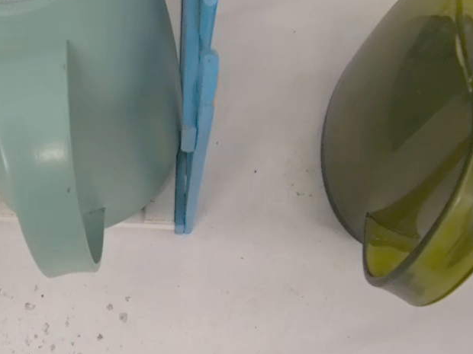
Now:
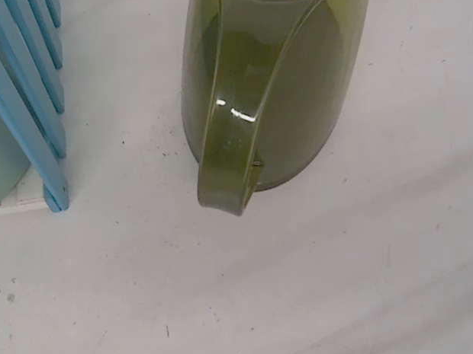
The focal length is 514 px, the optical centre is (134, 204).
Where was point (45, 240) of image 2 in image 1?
[164, 263]
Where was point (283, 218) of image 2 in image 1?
hidden
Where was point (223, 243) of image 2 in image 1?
[352, 303]
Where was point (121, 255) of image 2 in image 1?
[243, 294]
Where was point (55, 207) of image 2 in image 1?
[180, 230]
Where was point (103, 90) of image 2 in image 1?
[237, 108]
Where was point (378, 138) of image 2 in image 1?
out of view
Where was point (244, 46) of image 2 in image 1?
out of view
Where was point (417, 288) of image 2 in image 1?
out of view
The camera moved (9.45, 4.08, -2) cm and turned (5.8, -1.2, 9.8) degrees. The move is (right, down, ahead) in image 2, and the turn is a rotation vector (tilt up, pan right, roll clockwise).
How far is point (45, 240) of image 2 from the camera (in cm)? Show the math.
Match in image 1: (164, 263)
Lens distortion: small
With the camera's turn undone = (164, 263) rotated by (-5.8, 1.2, -9.8) degrees = (190, 309)
Shift in x = 190 - 45 = 145 px
Pixels from centre = 190 - 134 = 56 px
Depth = (focal length * move right - pixels from centre * move ahead) / shift = (514 * 9.45 - 56 * (-2)) / 145 = (4857.3 - (-112)) / 145 = 4969.3 / 145 = 34.3 cm
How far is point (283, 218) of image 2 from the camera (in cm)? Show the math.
Match in image 1: hidden, so can't triangulate
Depth by eye ≈ 33.0 cm
